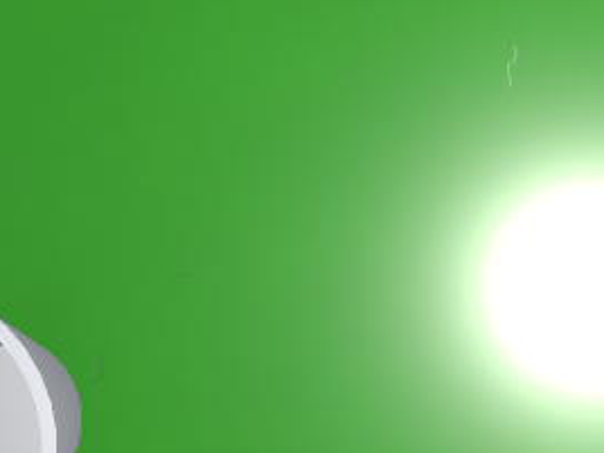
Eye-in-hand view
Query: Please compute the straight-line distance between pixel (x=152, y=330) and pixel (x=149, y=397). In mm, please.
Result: 19
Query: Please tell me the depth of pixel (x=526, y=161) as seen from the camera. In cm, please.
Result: 35.8
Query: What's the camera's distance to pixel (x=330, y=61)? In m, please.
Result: 0.359
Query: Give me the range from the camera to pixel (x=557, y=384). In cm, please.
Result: 35.2
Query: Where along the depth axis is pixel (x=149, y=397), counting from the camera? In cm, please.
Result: 34.8
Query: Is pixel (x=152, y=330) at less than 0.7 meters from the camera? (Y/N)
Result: Y.
